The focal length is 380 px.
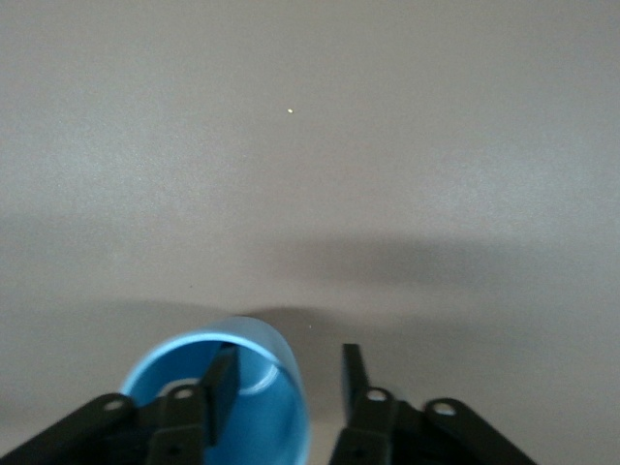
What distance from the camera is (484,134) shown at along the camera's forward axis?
0.26m

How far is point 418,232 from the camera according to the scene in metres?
0.26

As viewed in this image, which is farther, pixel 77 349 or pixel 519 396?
pixel 519 396

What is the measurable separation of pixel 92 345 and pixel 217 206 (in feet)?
0.40

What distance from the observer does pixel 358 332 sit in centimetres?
25.7

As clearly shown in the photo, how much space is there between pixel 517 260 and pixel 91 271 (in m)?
0.29

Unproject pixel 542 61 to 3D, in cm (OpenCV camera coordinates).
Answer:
(15.8, -12.1, 25.7)

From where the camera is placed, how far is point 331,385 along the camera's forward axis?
0.26 m

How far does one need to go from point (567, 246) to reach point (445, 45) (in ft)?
0.54

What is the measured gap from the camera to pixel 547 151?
0.26m

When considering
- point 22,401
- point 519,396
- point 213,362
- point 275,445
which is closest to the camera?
point 213,362

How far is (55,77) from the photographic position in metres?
0.23

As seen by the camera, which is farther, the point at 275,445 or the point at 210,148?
the point at 210,148

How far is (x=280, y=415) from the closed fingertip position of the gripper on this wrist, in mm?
65

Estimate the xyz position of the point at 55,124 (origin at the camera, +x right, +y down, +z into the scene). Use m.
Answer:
(-0.163, -0.071, 0.236)

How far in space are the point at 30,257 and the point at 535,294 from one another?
0.34 metres

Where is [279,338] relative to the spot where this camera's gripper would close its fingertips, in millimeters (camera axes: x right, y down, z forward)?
(-10, 1, 67)

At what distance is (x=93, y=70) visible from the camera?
0.774 feet

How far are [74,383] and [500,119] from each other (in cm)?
33.7

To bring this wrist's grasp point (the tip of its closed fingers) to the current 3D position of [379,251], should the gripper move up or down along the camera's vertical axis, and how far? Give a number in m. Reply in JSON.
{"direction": "up", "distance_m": 0.052}

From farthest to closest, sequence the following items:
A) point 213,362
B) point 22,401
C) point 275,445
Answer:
point 22,401 > point 275,445 > point 213,362

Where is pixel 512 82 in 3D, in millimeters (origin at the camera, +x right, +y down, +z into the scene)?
(138, -106, 256)

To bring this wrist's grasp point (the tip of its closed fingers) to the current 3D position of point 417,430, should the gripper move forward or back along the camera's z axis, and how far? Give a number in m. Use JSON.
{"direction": "back", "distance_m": 0.056}

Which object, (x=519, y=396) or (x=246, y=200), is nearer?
(x=246, y=200)

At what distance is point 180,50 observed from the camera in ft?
0.79

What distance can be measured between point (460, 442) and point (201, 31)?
25.9cm

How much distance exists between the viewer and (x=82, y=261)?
0.792 ft
